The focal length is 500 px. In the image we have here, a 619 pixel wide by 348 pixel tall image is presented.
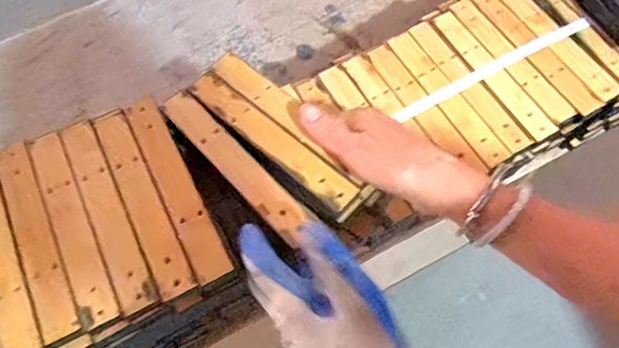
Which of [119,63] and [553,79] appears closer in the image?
[553,79]

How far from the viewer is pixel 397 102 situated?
0.520m

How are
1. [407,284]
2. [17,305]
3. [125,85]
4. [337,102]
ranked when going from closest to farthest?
[17,305] → [337,102] → [125,85] → [407,284]

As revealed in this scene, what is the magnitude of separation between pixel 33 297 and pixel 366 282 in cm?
25.4

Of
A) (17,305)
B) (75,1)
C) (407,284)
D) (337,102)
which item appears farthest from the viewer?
(75,1)

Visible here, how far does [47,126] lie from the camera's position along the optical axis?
721mm

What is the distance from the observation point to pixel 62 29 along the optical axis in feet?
2.718

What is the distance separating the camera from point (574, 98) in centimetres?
51.4

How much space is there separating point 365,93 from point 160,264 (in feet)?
0.891

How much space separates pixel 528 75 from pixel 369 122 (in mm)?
238

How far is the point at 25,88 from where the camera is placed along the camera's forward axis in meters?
0.774

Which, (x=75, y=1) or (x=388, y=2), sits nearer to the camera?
(x=388, y=2)

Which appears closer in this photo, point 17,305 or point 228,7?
point 17,305

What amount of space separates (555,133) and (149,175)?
1.272ft

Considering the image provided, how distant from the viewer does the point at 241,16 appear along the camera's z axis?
800 mm

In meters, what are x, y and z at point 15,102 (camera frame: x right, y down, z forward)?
(-0.445, -0.109, 0.761)

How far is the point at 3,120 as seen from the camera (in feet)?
2.430

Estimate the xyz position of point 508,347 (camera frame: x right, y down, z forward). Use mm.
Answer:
(521, 455, 1315)

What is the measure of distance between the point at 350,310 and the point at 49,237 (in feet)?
0.823

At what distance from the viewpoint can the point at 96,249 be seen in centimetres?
39.4

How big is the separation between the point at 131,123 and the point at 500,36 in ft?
1.308

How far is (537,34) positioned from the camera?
1.813 ft

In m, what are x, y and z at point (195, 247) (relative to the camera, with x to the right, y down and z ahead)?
(-0.089, 0.057, 0.389)
